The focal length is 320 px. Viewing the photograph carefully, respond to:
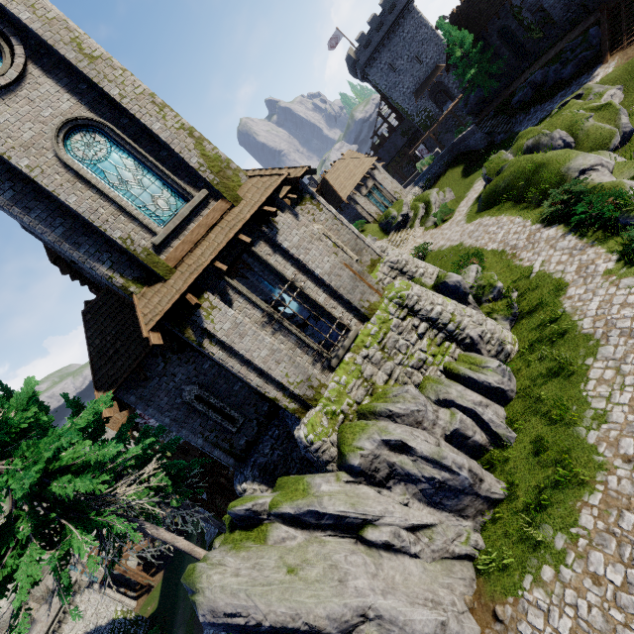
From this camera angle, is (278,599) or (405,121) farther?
(405,121)

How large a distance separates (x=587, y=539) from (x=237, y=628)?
855 centimetres

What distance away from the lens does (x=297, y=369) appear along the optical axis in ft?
35.5

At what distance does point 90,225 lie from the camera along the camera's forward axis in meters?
9.52

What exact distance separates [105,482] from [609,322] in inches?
640

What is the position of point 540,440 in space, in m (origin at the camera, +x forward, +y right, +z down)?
(9.45, 6.66, 3.67)

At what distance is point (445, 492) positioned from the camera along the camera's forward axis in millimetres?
8969

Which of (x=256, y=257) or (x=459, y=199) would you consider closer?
(x=256, y=257)

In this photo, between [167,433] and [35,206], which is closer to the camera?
[35,206]

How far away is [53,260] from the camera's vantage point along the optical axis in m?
14.1

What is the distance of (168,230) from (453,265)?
14.4m

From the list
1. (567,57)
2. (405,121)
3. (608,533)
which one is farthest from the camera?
(405,121)

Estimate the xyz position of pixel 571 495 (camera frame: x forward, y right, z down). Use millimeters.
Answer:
(8008, 6419, 4517)

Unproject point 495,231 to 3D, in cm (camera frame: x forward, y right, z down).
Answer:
(1803, 1017, -487)

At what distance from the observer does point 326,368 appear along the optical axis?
11398mm

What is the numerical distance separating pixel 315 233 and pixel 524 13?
36946mm

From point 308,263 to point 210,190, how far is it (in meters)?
4.09

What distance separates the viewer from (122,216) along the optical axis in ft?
31.9

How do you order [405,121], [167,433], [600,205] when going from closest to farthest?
[600,205]
[405,121]
[167,433]

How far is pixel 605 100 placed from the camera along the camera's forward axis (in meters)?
20.5

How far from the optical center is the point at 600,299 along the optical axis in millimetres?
10734

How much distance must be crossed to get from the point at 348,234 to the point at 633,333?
36.3 ft

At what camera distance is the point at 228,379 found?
1306 cm
